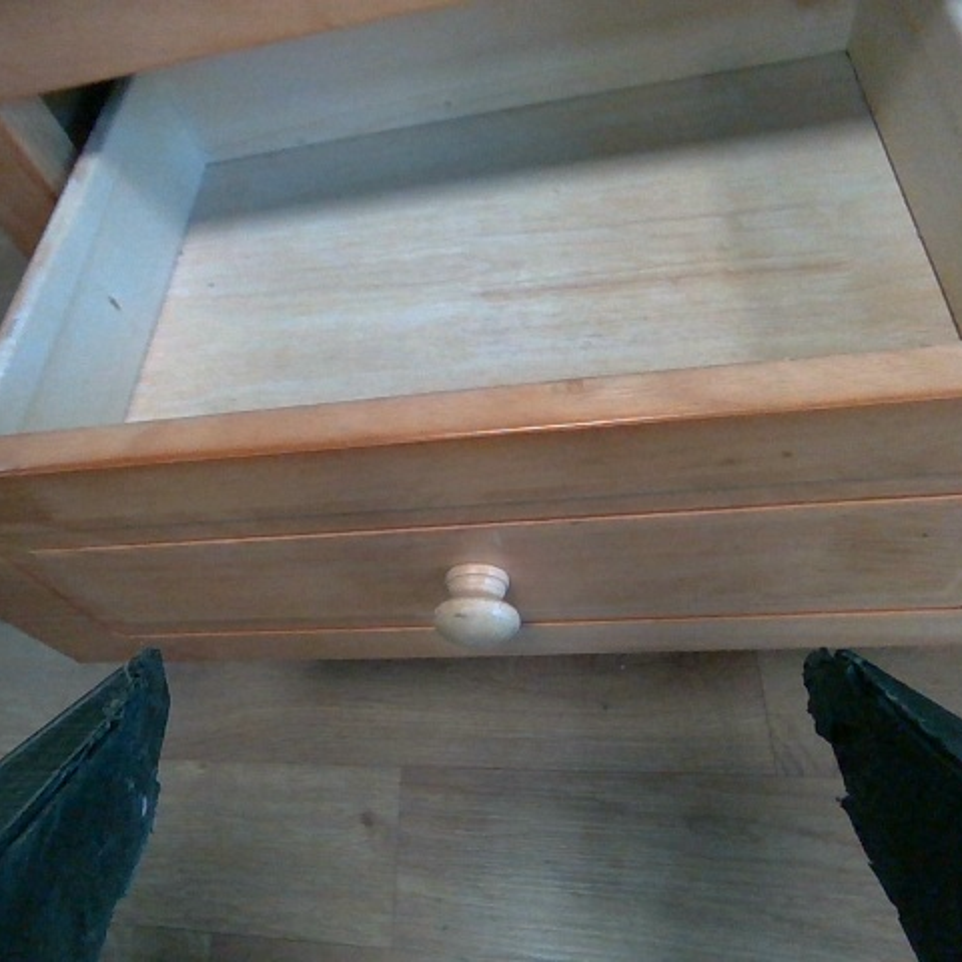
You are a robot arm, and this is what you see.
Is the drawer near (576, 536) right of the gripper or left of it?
For alignment with the drawer near (576, 536), the direction of travel is right.

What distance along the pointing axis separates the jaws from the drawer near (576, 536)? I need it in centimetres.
Counting only the direction the gripper points, the drawer near (576, 536) is ahead of the jaw tips by 9.7 cm.

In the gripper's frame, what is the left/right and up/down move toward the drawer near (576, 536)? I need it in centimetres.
In the gripper's own frame, pointing the fingers straight at the drawer near (576, 536) calls for a shift of 3.3 cm right and 4.4 cm down.

